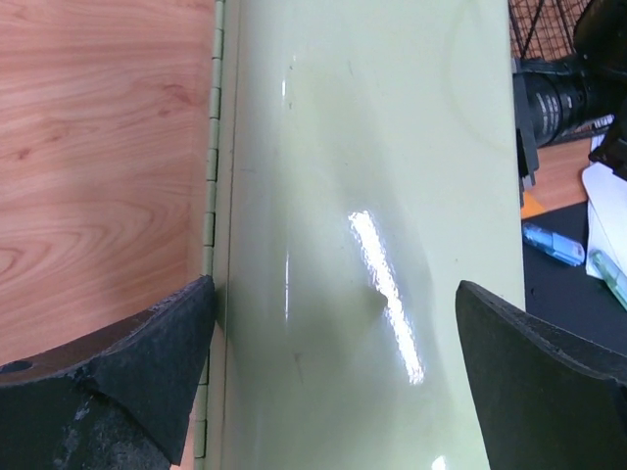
Q: Next, the distance between pixel (184, 137) and pixel (548, 276). Give it in cm.
A: 37.6
Q: Which object has the greater depth, pixel (184, 137) or pixel (419, 252)?
A: pixel (184, 137)
Q: So is pixel (161, 352) further from the camera than 5.1 centimetres, would you say? Answer yes or no.
A: yes
Q: Is pixel (168, 315) nearer to the camera than pixel (548, 276), or the other way round?
A: pixel (168, 315)
Q: Depth estimate for pixel (428, 191), please. Give it in cm.
A: 16.5
Q: Find the depth of pixel (69, 321). Give it in cm.
A: 29.5
